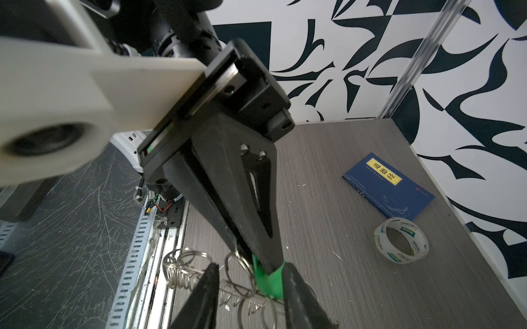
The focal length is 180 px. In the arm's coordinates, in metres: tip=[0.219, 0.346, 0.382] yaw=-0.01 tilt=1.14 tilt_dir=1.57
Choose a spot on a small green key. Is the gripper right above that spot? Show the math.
Small green key: at (266, 280)
Going straight down, the gripper lands at: (249, 272)
Offset right in the image ~ 0.009 m
Offset up in the image ~ -0.003 m
Image right, in the arm's axes = (cos(yaw), sin(yaw)) = (cos(-0.01), sin(-0.01)) = (1.000, -0.010)
Image up, in the arm's axes = (-sin(yaw), cos(yaw)) = (0.010, 1.000)
Move = offset right * image right + offset up * image up = 0.009 * (1.000, -0.010) + (-0.003) * (0.010, 1.000) = (0.009, -0.003) m
Goal = tip + move = (0.219, 0.346) + (0.009, -0.003) = (0.228, 0.343) m
Distance to move = sqrt(0.009**2 + (-0.003)**2) = 0.009 m
Lined up (within 0.02 m)? 0.009 < 0.02, so yes
